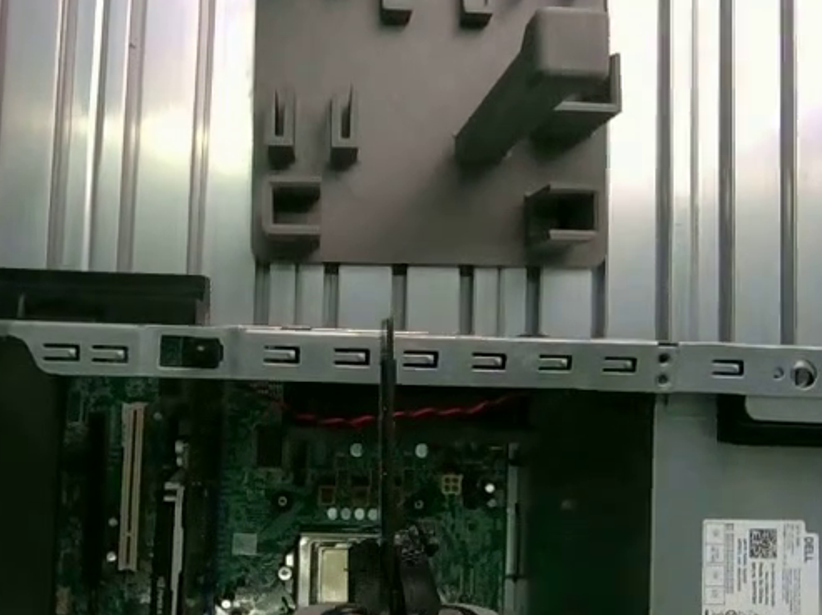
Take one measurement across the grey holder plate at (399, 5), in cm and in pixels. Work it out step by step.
True span ≈ 20.1 cm
Opposite edges: (255, 84), (617, 84)
Span in the image = 617 - 255 = 362 px
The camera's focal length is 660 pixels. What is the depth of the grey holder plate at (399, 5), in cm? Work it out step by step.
Distance = focal length · true span / span in the image = 660 · 20.1 / 362 = 36.6 cm
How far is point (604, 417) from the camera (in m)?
0.27
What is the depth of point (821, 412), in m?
0.22
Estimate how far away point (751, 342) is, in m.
0.39
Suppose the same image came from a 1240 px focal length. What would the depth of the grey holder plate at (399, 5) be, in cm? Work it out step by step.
Distance = focal length · true span / span in the image = 1240 · 20.1 / 362 = 68.9 cm
